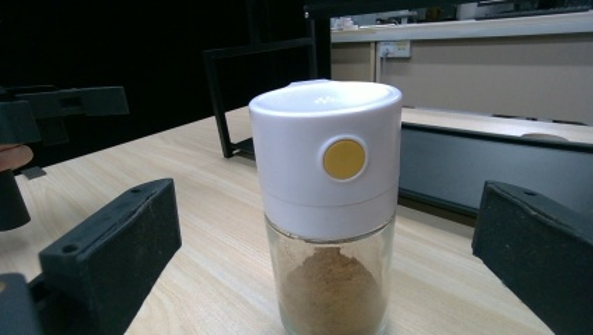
measured depth of point (x=487, y=284) ... 20 centimeters
measured depth of point (x=284, y=110) ... 11 centimeters
point (x=462, y=295) z distance from camera ... 19 centimeters
point (x=430, y=166) z distance from camera ... 35 centimeters
